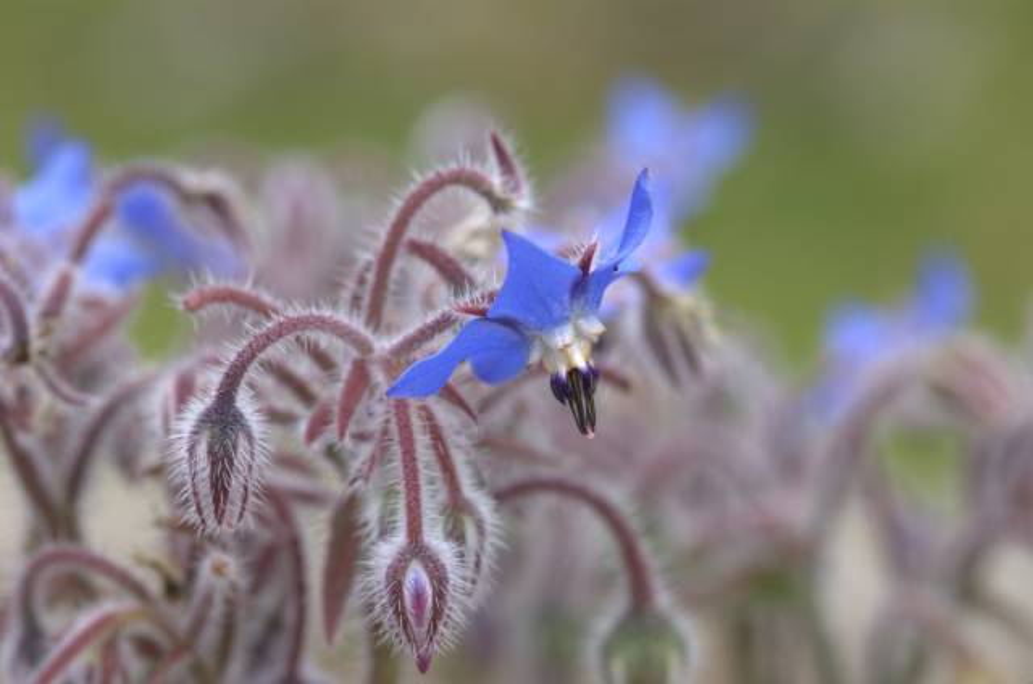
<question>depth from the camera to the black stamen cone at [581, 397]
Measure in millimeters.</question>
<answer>around 236 mm</answer>
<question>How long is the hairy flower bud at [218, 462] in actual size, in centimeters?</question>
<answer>around 1.0 cm</answer>
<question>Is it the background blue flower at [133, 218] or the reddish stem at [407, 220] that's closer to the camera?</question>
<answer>the reddish stem</answer>
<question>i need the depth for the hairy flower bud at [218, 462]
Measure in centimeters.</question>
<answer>around 23.4 cm</answer>
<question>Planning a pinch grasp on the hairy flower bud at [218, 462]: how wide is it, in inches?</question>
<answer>around 0.3 in</answer>
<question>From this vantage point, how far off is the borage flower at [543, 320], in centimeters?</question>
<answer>around 23.3 cm</answer>
